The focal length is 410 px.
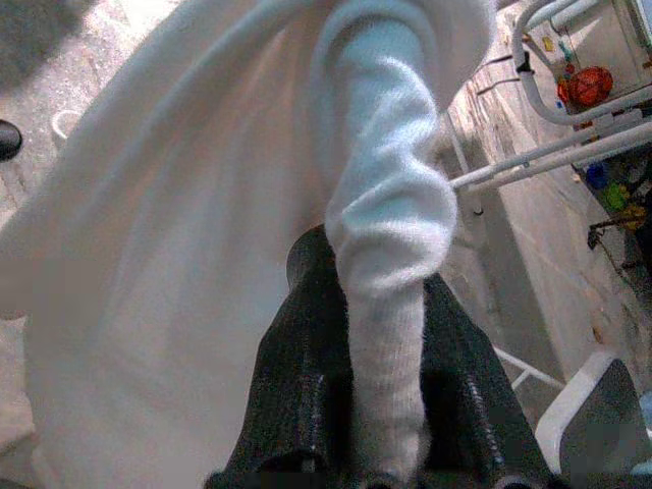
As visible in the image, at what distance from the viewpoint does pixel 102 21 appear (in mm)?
757

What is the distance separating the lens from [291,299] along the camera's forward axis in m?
0.069

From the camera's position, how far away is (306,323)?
2.52 inches

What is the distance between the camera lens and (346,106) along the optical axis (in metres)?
0.069

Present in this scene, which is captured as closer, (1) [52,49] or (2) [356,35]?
(2) [356,35]

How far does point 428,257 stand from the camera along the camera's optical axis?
5.9cm

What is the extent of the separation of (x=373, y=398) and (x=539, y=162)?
3.036 ft

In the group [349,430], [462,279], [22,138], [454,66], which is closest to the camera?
[349,430]

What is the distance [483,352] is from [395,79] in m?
0.045

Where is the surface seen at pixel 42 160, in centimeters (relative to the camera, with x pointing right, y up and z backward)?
(-46.1, 13.1, -65.9)

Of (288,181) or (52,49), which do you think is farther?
(52,49)

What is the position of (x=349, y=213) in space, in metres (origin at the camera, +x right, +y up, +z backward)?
(0.003, 0.004, -0.062)

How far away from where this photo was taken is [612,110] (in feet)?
2.571

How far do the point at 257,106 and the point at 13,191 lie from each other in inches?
27.80

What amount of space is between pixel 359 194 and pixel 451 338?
0.087ft

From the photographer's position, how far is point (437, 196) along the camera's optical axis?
6.1 cm

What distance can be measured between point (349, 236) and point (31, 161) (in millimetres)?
768

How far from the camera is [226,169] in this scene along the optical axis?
0.114m

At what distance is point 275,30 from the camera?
0.279ft

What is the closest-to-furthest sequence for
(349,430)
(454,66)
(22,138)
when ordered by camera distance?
1. (349,430)
2. (454,66)
3. (22,138)

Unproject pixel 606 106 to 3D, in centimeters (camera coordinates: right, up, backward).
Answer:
(54.0, 26.1, -78.7)

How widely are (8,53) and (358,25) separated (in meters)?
0.840

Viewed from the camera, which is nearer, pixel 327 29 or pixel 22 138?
pixel 327 29
